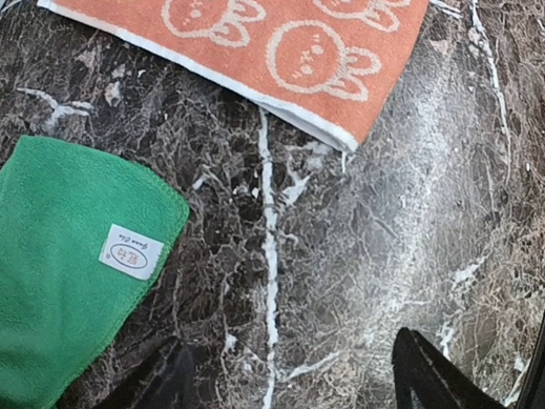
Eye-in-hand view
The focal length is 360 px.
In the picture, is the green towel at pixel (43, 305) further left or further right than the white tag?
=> left
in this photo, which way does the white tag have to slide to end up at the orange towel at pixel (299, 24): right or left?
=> right
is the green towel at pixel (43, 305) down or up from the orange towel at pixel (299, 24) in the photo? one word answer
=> down
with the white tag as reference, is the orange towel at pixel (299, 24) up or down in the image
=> up
